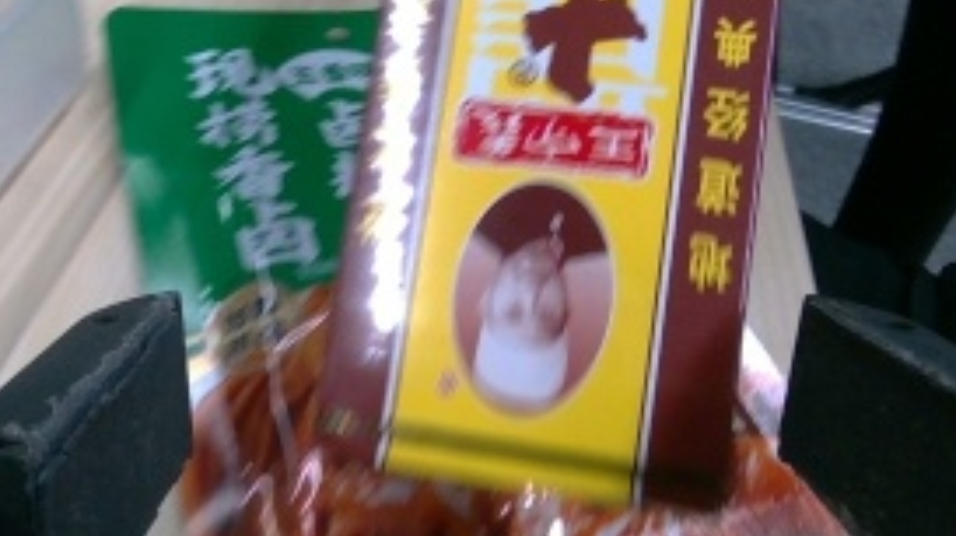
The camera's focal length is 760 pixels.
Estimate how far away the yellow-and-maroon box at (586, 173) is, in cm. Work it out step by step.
Physical size ≈ 6.2 cm
Opposite edges: (365, 150), (755, 191)
Size in the image = √((755 − 365)² + (191 − 150)²) = 392 px
Distance from the camera = focal length × physical size / size in the image = 760 × 6.2 / 392 = 12.0 cm
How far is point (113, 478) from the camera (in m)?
0.069
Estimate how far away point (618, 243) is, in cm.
11.7
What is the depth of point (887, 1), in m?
1.575
